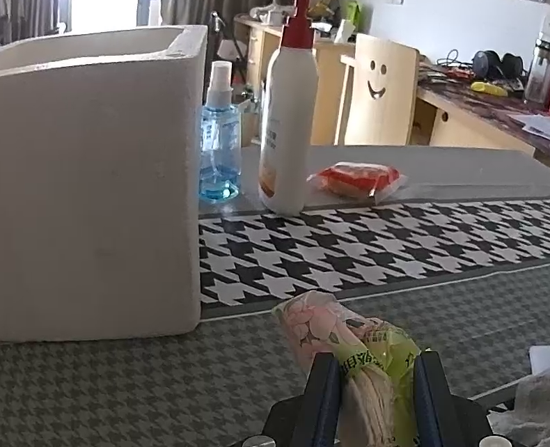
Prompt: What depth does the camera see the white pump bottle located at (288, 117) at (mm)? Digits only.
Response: 346

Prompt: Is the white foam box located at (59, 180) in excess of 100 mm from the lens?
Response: yep

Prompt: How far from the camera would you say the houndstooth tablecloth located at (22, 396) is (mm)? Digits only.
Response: 200

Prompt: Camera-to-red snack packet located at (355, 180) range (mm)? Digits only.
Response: 415

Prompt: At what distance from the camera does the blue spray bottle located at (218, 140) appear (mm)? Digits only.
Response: 379

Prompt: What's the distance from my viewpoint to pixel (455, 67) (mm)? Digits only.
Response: 1379

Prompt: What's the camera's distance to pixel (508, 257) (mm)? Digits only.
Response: 345

